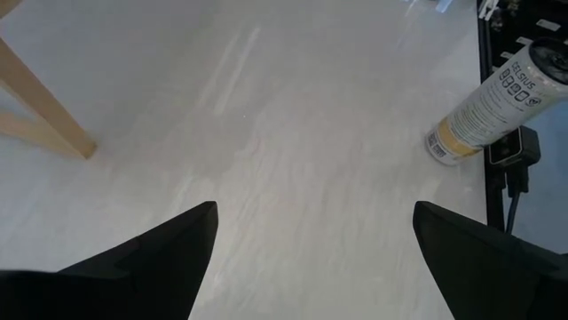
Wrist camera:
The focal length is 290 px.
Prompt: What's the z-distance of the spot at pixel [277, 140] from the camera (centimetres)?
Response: 34.7 cm.

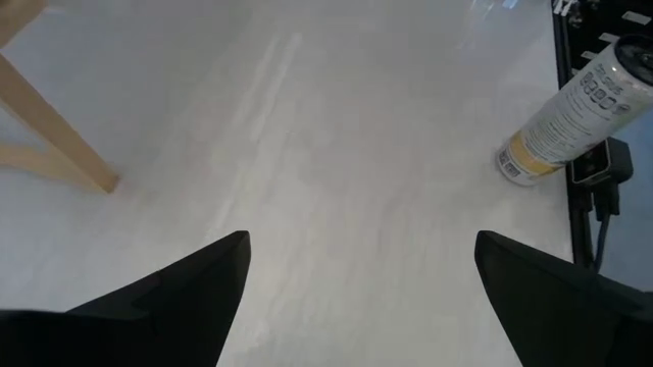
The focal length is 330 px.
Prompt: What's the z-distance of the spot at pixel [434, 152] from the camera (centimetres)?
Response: 37.1 cm.

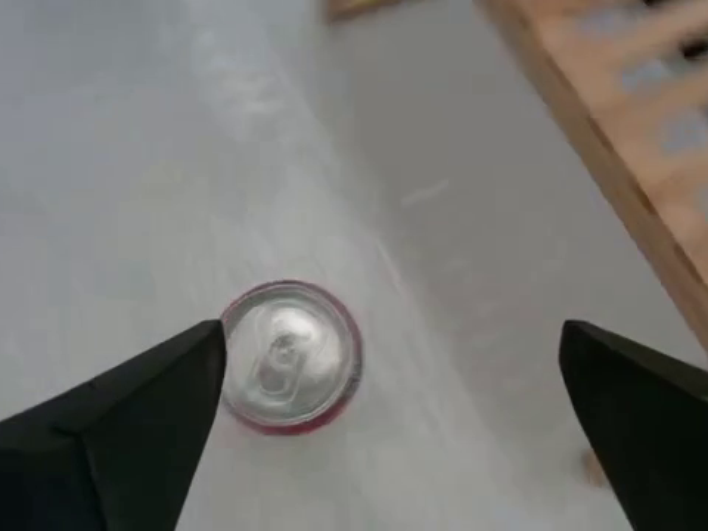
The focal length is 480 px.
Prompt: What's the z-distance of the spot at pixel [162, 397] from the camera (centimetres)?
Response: 7.6 cm.

